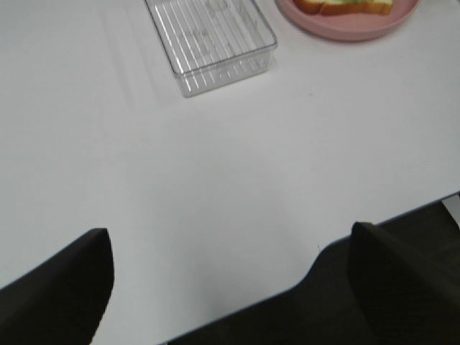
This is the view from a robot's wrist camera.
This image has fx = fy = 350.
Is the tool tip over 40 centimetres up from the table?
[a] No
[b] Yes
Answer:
a
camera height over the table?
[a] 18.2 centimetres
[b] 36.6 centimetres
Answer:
b
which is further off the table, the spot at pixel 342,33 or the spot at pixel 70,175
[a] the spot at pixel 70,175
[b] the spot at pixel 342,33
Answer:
b
